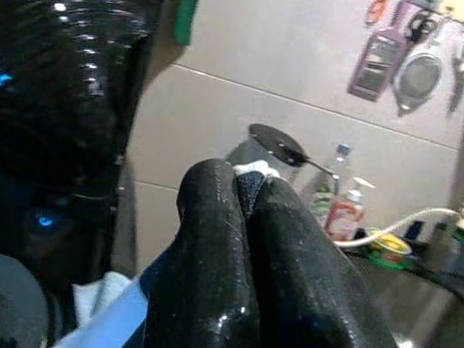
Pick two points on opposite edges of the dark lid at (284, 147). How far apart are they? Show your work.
Real size ≈ 12.8 cm
Edge pixels: (251, 125), (304, 161)
Apparent size = √((304 − 251)² + (161 − 125)²) = 64 px
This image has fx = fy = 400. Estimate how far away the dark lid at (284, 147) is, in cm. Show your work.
Depth = focal length × real size / apparent size = 400 × 12.8 / 64 = 80.0 cm
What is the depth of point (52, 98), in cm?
42.0
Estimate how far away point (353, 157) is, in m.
0.910
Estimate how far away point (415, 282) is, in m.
1.019
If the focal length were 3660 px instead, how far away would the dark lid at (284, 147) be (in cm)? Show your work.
Depth = focal length × real size / apparent size = 3660 × 12.8 / 64 = 732.0 cm
